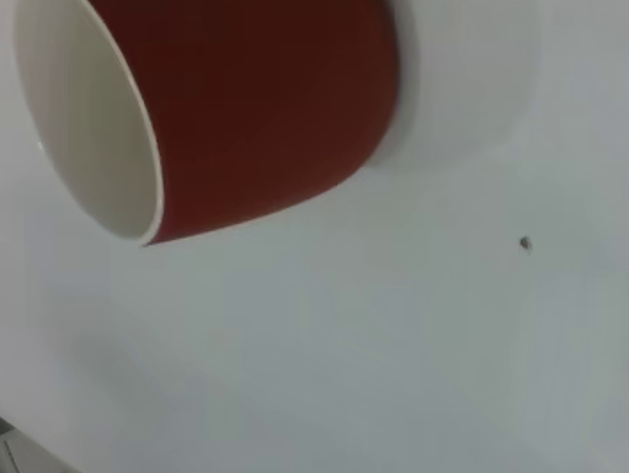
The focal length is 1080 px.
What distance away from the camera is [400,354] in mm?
393

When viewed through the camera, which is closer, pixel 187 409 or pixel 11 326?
pixel 187 409

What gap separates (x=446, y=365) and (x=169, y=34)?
15.6 centimetres

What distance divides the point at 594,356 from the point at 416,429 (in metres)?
0.108

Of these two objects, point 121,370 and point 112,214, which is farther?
point 121,370

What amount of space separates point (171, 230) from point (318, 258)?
114 mm

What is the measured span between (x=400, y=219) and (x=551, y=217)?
0.068m

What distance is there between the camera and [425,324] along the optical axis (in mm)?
374

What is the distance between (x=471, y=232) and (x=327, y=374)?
0.416ft

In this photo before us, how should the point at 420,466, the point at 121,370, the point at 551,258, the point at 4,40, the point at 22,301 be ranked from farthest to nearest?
the point at 22,301, the point at 121,370, the point at 4,40, the point at 420,466, the point at 551,258

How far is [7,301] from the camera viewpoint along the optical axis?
0.727 metres

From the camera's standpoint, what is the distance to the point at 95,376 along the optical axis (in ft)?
2.159

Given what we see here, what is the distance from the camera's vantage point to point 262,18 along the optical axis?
29.6 centimetres

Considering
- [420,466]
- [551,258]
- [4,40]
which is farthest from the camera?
[4,40]

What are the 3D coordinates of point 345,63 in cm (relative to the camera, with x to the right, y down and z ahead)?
(0.9, -4.9, 31.2)

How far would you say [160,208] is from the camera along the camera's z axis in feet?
0.971

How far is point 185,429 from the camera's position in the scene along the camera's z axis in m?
0.582

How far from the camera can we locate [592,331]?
0.312m

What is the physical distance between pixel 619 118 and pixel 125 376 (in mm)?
405

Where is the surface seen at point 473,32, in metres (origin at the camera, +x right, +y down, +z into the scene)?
(0.044, -0.057, 0.304)

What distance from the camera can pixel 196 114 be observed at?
0.939 ft

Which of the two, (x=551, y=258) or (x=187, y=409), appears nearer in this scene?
(x=551, y=258)

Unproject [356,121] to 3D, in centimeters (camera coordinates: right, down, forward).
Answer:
(1.2, -3.4, 32.4)
